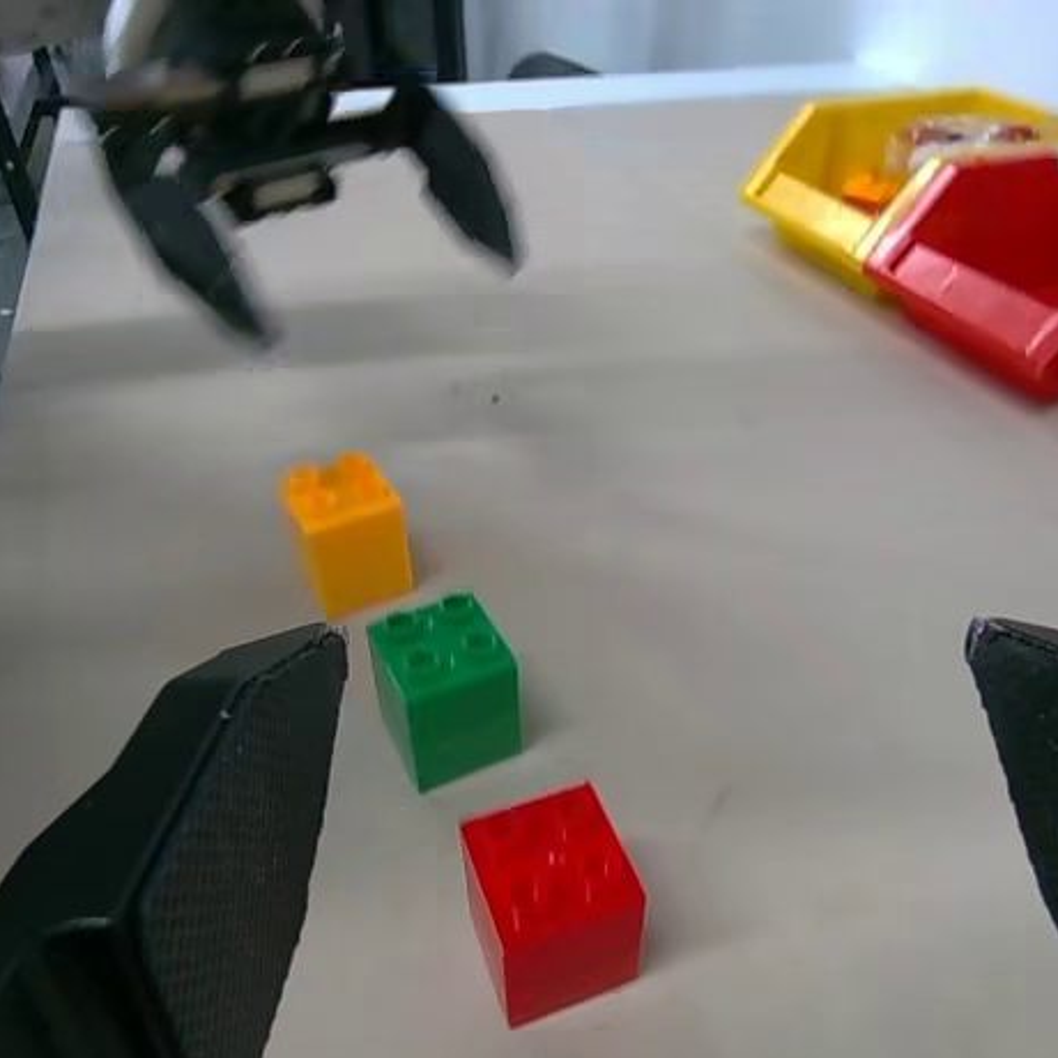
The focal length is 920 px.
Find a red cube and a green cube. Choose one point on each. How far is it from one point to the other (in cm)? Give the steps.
Red cube: pixel (555, 895), depth: about 18.1 cm
Green cube: pixel (442, 661), depth: about 22.8 cm
Gap across the image: about 5.1 cm
Depth gap = 22.8 - 18.1 = 4.7 cm
Distance = sqrt(gap across the image^2 + depth gap^2) = sqrt(5.1^2 + 4.7^2) = 6.9 cm
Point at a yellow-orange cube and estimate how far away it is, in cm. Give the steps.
Pixel: (346, 511)
Edge pixels: (332, 465), (371, 604)
Size in pixels = sqrt((371 - 332)^2 + (604 - 465)^2) = 144 px
Actual size: about 4.5 cm
Depth = focal length * actual size / size in pixels = 920 * 4.5 / 144 = 28.8 cm
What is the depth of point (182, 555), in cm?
30.7
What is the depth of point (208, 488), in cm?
33.5
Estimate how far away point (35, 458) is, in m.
0.349
